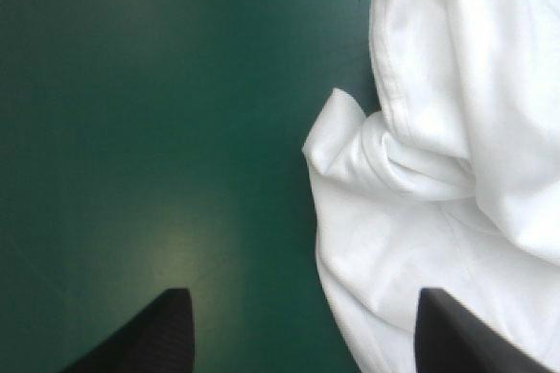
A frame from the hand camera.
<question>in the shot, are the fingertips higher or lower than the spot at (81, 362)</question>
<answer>Higher.</answer>
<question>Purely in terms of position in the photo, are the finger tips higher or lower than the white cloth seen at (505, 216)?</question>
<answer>Lower.</answer>
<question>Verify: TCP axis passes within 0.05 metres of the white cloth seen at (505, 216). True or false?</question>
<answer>False.</answer>
